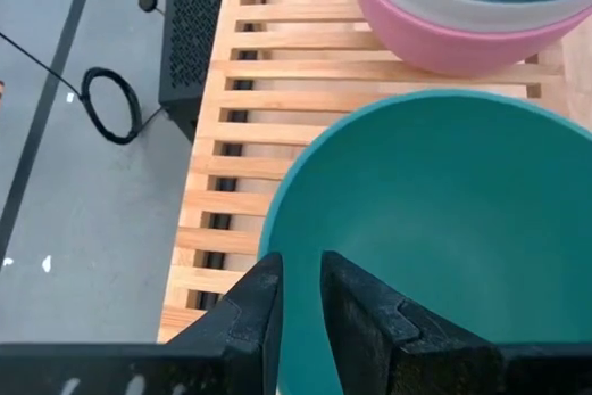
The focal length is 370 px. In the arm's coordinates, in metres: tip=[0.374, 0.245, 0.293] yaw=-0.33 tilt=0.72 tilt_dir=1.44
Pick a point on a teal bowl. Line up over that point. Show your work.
Teal bowl: pixel (455, 187)
Going straight down, the gripper lands at: (317, 295)
Error right in the picture ≈ 0.067 m
Error up in the picture ≈ 0.049 m
Picture right, in the arm's axes = (cos(yaw), sin(yaw)) = (cos(-0.33), sin(-0.33)) = (0.946, -0.324)
Picture up, in the arm's axes = (-sin(yaw), cos(yaw)) = (0.324, 0.946)
Move = error right × picture right + error up × picture up = 0.067 × (0.946, -0.324) + 0.049 × (0.324, 0.946) = (0.079, 0.025) m
New position = tip + move = (0.374, 0.245) + (0.079, 0.025) = (0.453, 0.270) m
Distance to move = √(0.079² + 0.025²) = 0.083 m
Lined up before the move (within 0.02 m)? 0.083 ≥ 0.02, so no
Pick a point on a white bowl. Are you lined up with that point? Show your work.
White bowl: pixel (477, 16)
Going straight down, the gripper lands at: (317, 295)
Error right in the picture ≈ 0.082 m
Error up in the picture ≈ 0.122 m
Picture right, in the arm's axes = (cos(yaw), sin(yaw)) = (cos(-0.33), sin(-0.33)) = (0.946, -0.324)
Picture up, in the arm's axes = (-sin(yaw), cos(yaw)) = (0.324, 0.946)
Move = error right × picture right + error up × picture up = 0.082 × (0.946, -0.324) + 0.122 × (0.324, 0.946) = (0.117, 0.089) m
New position = tip + move = (0.374, 0.245) + (0.117, 0.089) = (0.491, 0.334) m
Distance to move = √(0.117² + 0.089²) = 0.147 m
Lined up (within 0.02 m)? 0.147 ≥ 0.02, so no
